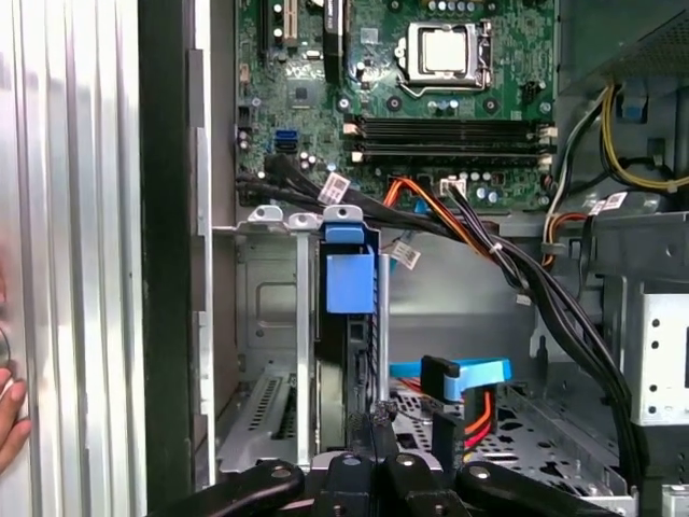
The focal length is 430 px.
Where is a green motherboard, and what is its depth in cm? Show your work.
Location: (395, 53)
Opposite edges: (239, 106), (552, 106)
Size in the image = 552 − 239 = 313 px
True size ≈ 24.1 cm
Depth = focal length × true size ÷ size in the image = 430 × 24.1 ÷ 313 = 33.1 cm
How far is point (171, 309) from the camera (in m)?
0.172
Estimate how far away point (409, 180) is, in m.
0.296
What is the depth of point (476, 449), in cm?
25.6
